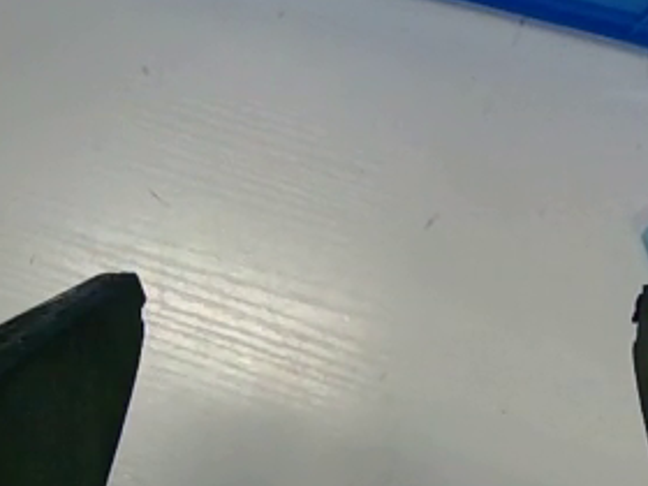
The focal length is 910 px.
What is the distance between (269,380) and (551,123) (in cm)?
17.1

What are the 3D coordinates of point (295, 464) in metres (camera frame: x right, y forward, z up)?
(-0.011, 0.378, -0.090)

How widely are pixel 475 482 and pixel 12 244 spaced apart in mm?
215

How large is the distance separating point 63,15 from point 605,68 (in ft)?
0.808

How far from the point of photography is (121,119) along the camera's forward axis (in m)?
0.399

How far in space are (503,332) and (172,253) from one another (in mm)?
145

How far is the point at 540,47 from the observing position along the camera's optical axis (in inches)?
16.34

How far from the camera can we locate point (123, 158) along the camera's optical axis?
39.6cm

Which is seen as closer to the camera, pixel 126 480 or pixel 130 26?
pixel 126 480

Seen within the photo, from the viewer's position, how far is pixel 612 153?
1.338 ft

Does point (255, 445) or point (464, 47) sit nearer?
point (255, 445)

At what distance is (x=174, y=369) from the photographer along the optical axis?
382mm

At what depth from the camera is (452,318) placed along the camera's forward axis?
39.1 cm

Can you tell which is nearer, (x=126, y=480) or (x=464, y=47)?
(x=126, y=480)

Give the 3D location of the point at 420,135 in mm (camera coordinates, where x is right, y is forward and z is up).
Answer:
(44, 405, 48)

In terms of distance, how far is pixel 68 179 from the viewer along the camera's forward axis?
393mm

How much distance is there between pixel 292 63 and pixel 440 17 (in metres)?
0.073

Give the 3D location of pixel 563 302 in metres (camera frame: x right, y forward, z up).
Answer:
(0.106, 0.395, -0.026)

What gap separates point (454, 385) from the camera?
1.268ft

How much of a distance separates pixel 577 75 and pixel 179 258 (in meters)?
0.199

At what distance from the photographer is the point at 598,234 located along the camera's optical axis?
401 mm
